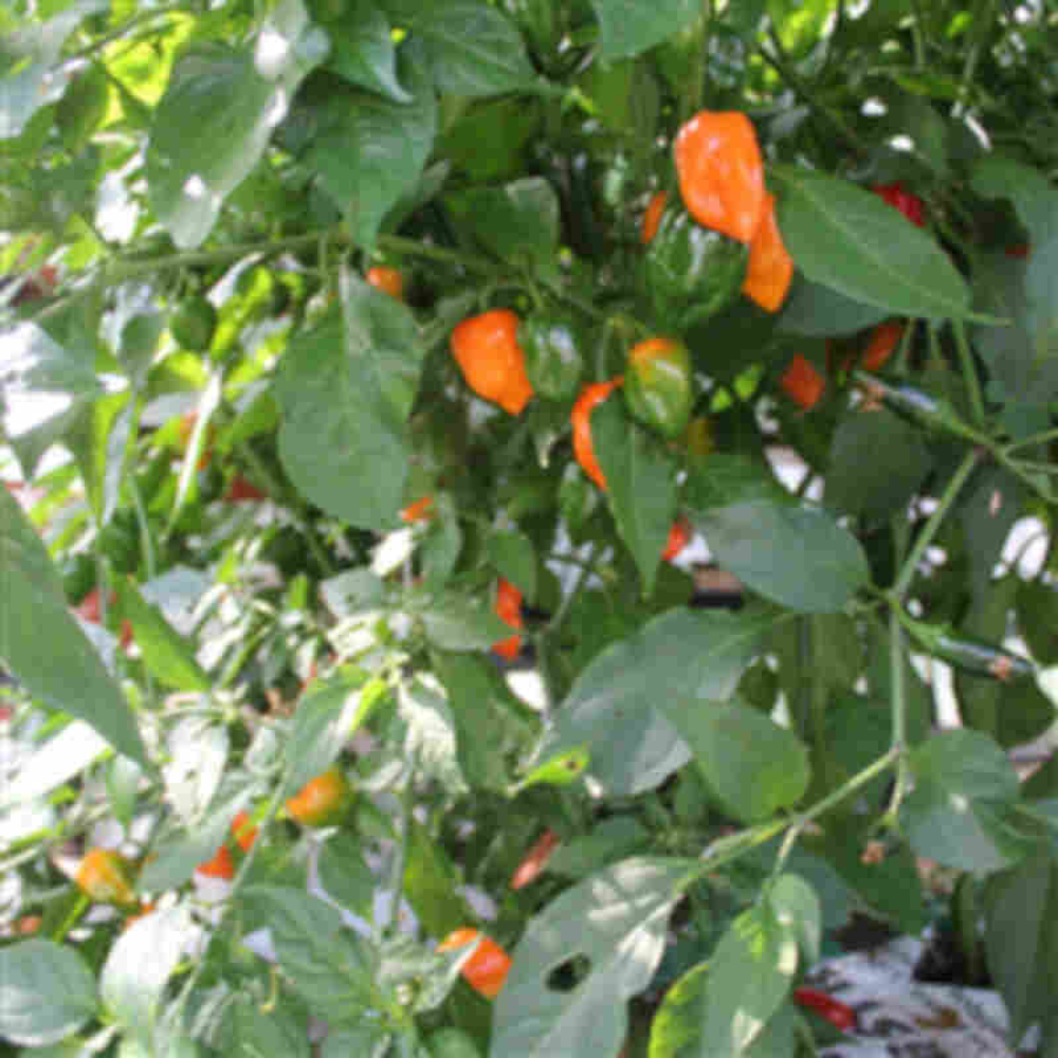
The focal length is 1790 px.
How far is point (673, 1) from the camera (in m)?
0.511
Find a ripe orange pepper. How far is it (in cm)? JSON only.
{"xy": [721, 172], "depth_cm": 57.6}
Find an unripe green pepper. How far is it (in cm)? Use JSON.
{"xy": [692, 270], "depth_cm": 59.2}
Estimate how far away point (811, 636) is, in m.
0.735
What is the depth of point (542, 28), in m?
0.583
